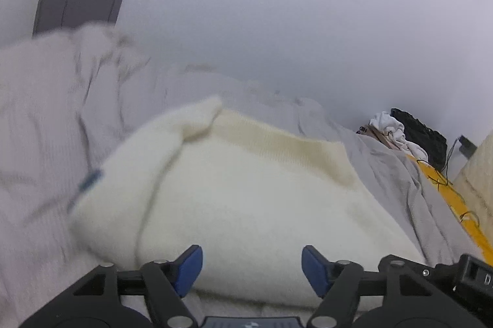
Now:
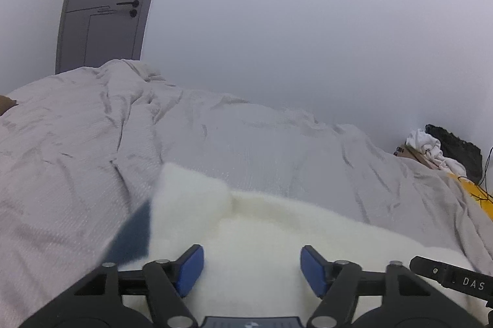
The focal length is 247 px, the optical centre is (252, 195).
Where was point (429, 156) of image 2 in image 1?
[391, 137]
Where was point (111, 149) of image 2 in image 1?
[77, 105]
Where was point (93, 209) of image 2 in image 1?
[56, 154]
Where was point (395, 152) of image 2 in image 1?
[358, 131]
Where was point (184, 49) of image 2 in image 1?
[159, 17]
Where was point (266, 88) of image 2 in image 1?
[234, 60]
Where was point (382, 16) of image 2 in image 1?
[359, 2]
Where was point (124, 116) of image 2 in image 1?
[92, 75]
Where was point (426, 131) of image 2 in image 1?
[391, 114]
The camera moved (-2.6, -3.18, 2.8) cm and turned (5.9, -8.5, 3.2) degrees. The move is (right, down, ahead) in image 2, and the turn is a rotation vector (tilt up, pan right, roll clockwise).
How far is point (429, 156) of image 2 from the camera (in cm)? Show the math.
Match in image 1: (391, 137)
Lens distortion: too large to triangulate
Depth by eye ≈ 100.7 cm
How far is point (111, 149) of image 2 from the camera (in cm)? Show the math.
Match in image 1: (77, 105)
Lens distortion: too large to triangulate
Depth by eye ≈ 37.7 cm
